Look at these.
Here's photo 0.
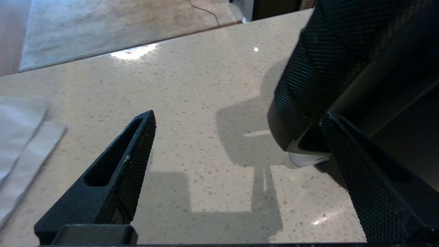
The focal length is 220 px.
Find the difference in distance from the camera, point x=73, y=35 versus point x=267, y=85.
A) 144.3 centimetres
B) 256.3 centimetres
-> A
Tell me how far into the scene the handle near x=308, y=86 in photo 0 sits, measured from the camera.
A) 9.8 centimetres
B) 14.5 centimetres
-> A
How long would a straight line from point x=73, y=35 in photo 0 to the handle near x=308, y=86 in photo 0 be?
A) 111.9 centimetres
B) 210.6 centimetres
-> B
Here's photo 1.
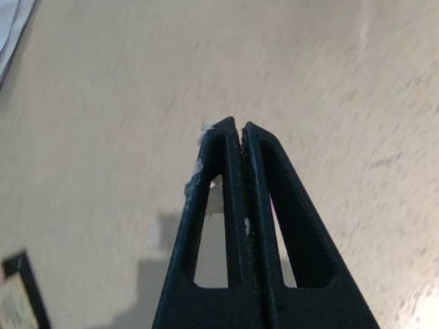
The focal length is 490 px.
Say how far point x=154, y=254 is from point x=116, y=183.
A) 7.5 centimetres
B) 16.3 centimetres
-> A
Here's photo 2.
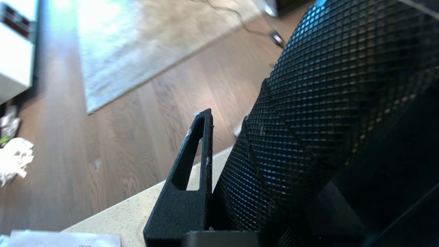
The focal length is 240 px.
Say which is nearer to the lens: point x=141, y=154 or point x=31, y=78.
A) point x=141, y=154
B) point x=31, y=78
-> A
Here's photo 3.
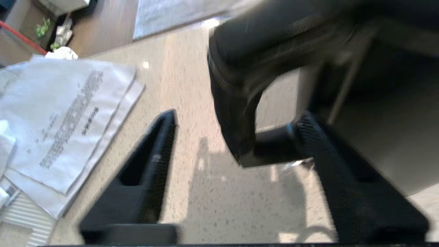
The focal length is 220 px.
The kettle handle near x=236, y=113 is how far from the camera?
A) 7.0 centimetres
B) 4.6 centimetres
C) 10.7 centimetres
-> C
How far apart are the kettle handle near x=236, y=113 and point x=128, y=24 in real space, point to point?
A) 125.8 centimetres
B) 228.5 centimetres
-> B
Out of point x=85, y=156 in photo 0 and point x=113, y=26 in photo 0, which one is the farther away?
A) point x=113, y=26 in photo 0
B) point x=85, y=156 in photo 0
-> A
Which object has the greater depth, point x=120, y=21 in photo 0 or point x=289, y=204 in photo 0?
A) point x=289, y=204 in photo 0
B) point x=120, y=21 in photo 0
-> B
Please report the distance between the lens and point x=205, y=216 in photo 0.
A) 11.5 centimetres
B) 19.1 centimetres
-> B
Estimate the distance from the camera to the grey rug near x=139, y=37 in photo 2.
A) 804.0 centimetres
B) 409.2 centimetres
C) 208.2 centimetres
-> C
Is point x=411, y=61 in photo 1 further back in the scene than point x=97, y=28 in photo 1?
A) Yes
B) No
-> B
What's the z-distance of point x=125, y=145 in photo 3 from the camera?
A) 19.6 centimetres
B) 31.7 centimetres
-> B
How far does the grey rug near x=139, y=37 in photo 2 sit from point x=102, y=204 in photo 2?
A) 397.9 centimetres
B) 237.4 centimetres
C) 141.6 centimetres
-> C
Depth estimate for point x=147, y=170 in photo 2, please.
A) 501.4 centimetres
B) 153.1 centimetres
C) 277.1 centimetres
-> B
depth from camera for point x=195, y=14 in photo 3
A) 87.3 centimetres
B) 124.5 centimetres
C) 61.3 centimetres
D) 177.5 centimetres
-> D
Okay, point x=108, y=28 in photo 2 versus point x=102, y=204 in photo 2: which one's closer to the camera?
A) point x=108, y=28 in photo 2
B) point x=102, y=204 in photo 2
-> B
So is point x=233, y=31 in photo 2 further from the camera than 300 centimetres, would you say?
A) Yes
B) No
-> B
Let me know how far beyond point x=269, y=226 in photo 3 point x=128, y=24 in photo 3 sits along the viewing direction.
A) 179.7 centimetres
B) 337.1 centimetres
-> A
